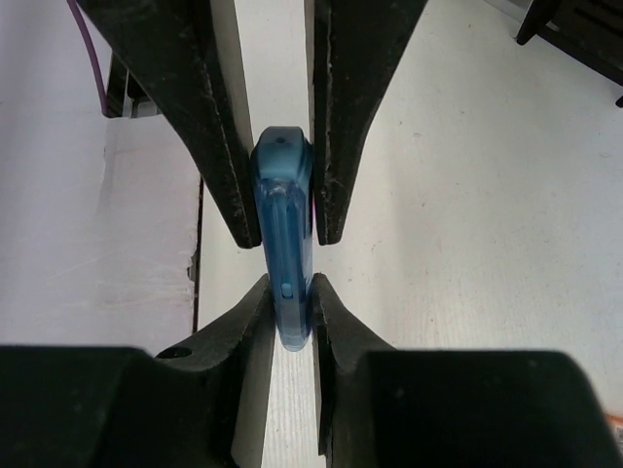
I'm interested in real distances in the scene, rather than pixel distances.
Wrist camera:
- Checking: how far is point 307,371 from point 475,260?
- That's roughly 6.4 inches.
- Range to point 224,351?
- Roughly 2.9 inches from the viewpoint.
- What's the distance between point 117,212 and point 224,351?
- Looks like 13.9 inches.
- Can you tell me whether point 307,371 or point 117,212 is closer to the camera?
- Closer: point 307,371
- Does point 572,344 sit beyond the 20 inches mark from the camera? Write 1 for yes and 0 for no.
- 0
- Looking at this photo, what's the depth of point 366,244?
- Approximately 12.8 inches.
- Checking: how far is point 475,260 from my camera right now?
- 12.1 inches.
